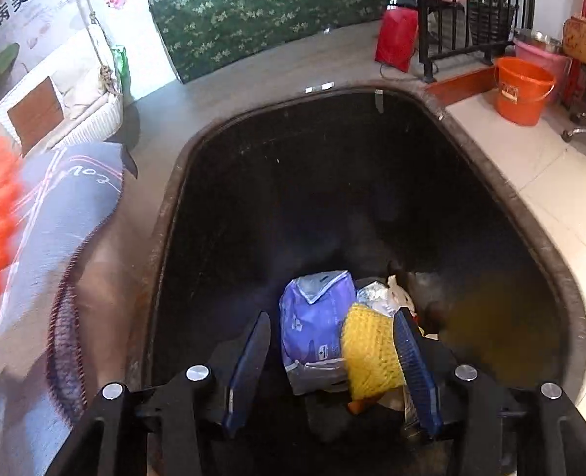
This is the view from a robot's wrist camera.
For point column 374, row 171 and point column 228, row 1, which is farther from the camera? Tell me briefly. Answer: The more distant is point column 228, row 1.
Which is nearer to the camera, would you say: point column 263, row 253 or point column 499, row 192? Tell me briefly. Answer: Point column 499, row 192 is nearer.
What's the distance to point column 315, row 360 from the camera position? Tell me briefly. Answer: Depth: 30.6 centimeters.
Give the depth of point column 531, row 94 relative to the camera. Tell me briefly. Answer: Looks like 84.7 centimeters.
How far does the camera sit from point column 345, row 368? Tell me briefly. Answer: 28.6 centimeters, roughly.
